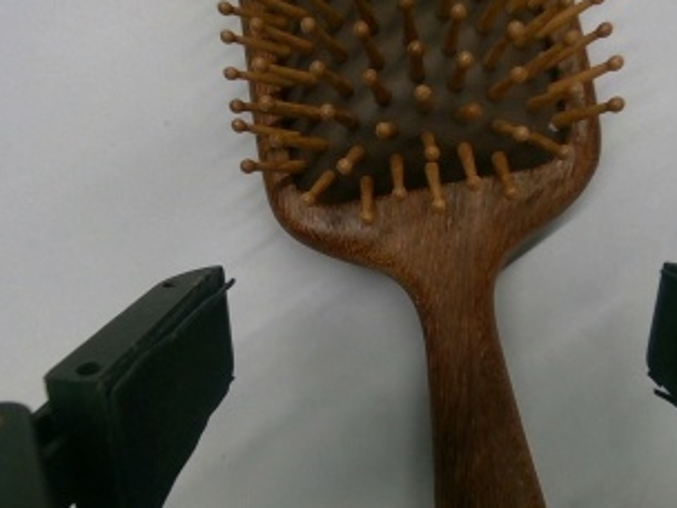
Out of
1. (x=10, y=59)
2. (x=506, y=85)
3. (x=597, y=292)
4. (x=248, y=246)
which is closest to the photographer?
(x=506, y=85)

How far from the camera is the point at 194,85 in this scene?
0.145 meters

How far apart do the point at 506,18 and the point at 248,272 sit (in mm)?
88

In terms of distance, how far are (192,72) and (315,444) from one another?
11.0 centimetres

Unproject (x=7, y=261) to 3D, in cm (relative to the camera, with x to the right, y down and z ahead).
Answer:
(-9.5, 0.2, 15.0)

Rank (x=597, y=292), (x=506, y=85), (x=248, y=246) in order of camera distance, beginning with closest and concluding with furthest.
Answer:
(x=506, y=85) < (x=597, y=292) < (x=248, y=246)

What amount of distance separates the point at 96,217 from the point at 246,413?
0.071 meters

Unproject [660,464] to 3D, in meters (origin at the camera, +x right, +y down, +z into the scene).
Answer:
(0.077, 0.050, 0.107)

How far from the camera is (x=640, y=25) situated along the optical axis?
0.120 m

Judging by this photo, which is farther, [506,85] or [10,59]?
[10,59]

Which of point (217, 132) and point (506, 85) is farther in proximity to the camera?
point (217, 132)

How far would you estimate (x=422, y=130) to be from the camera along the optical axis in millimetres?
97

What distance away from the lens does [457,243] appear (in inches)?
4.27

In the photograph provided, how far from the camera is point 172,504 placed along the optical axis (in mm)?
130

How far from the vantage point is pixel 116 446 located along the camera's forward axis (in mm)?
61

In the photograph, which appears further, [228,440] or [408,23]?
[228,440]

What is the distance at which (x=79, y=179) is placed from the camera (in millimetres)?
149

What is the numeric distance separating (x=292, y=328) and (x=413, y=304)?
0.114ft

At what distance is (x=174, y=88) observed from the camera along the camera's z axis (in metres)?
0.146

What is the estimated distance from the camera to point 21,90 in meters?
0.157

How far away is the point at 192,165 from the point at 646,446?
5.48 inches

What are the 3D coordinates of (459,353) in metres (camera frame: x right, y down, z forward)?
(0.027, 0.022, 0.103)

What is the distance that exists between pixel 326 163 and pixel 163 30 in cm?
8.0
